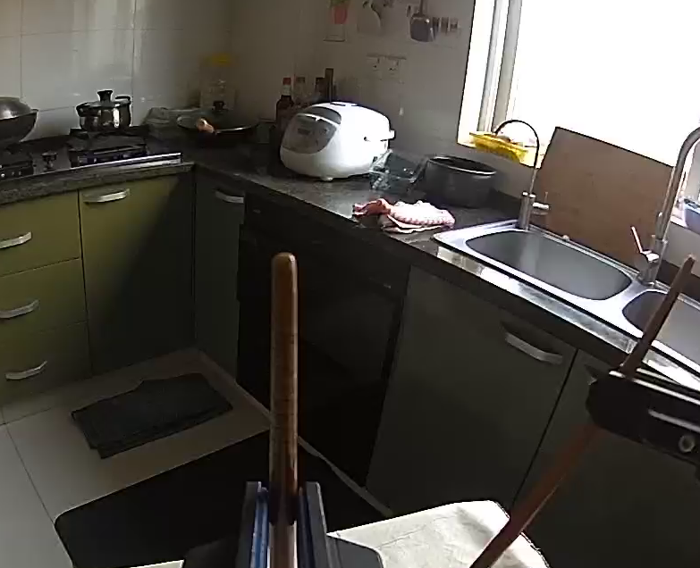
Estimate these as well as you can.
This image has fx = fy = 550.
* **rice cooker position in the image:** [338, 138]
